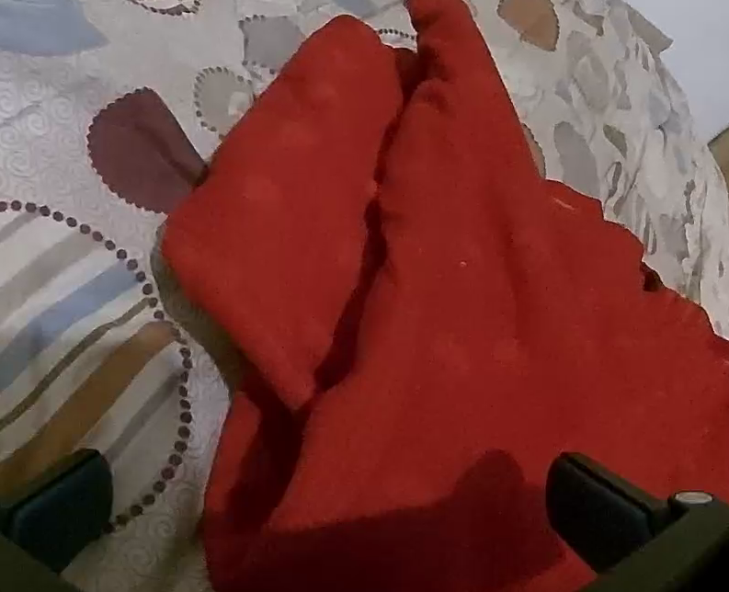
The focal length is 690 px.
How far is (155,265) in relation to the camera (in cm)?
18.3

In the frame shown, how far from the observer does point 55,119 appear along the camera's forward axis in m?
0.18

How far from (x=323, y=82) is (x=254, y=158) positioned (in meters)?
0.05

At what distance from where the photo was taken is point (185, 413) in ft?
0.55

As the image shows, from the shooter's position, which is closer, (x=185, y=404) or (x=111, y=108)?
(x=185, y=404)

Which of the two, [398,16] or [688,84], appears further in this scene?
[688,84]

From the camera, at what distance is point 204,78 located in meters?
0.24

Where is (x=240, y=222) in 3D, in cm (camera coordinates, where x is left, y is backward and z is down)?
(3.3, -17.7, -1.9)

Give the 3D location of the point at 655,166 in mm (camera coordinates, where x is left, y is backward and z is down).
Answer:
(-277, -598, -121)

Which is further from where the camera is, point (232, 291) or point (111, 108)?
point (111, 108)

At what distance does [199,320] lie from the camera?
184 millimetres

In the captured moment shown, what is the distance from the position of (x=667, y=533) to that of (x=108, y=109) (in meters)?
0.18

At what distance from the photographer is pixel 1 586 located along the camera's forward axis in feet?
0.22

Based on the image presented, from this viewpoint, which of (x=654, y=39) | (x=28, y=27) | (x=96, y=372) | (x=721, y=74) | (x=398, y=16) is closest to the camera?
(x=96, y=372)

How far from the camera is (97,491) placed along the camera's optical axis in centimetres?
12.5

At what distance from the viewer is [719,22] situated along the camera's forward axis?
1327 millimetres

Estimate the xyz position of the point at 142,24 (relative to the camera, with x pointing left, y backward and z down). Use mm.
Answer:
(80, -225, -99)

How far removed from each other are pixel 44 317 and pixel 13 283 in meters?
0.01

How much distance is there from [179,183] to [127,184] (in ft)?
0.06

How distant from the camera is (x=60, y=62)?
184 millimetres

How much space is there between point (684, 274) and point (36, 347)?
54.5cm

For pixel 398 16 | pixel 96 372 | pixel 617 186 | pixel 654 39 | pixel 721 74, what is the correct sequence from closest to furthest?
pixel 96 372 < pixel 398 16 < pixel 617 186 < pixel 654 39 < pixel 721 74

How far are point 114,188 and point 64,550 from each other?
0.355ft
